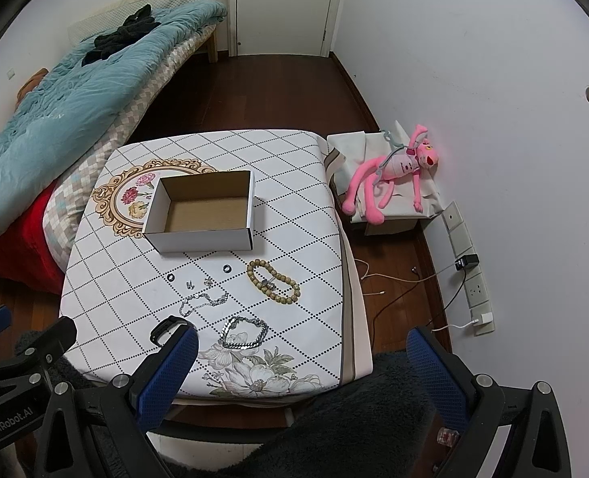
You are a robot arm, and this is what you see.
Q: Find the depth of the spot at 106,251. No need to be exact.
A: 390 mm
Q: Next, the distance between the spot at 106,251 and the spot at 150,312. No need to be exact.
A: 172 mm
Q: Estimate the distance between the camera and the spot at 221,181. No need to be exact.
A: 424 mm
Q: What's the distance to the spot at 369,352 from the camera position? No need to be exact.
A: 353 mm
